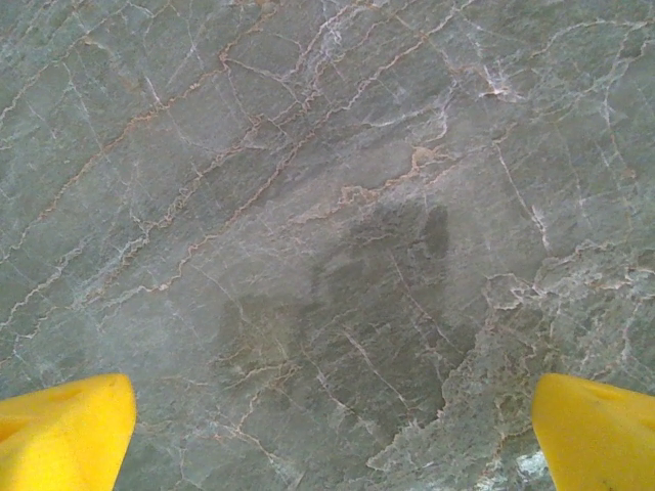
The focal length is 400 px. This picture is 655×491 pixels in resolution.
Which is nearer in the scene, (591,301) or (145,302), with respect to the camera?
(591,301)

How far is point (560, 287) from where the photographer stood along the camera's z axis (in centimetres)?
11.0

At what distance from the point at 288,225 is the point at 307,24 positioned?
0.062m

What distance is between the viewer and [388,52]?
11.7cm

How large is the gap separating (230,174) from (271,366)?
61mm

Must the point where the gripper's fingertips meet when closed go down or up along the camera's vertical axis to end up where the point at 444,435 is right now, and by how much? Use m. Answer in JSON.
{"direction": "down", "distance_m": 0.021}

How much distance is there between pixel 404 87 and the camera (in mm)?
116

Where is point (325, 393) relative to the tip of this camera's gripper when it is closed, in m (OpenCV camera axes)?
(-0.002, 0.010, 0.027)

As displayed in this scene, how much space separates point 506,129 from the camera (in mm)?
112

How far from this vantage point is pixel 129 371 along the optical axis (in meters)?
0.131

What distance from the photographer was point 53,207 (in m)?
0.135

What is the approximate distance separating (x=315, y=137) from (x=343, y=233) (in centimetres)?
3.0

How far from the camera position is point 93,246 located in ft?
0.435

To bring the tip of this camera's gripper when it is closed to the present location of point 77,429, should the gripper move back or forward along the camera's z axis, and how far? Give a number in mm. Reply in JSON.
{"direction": "back", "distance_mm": 19}

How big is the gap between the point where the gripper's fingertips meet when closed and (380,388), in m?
0.029

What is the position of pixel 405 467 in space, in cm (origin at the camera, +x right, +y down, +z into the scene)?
(2.2, 6.6, 11.7)

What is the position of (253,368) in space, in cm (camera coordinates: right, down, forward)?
(-2.4, 3.9, 12.4)

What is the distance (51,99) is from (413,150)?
0.123m

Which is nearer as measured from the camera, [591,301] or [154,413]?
[591,301]

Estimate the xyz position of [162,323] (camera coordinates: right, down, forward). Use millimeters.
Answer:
(-55, 26, 129)

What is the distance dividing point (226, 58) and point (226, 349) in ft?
0.300

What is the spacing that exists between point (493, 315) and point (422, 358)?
24mm

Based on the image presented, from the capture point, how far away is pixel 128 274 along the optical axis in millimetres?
131

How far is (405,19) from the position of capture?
0.116m
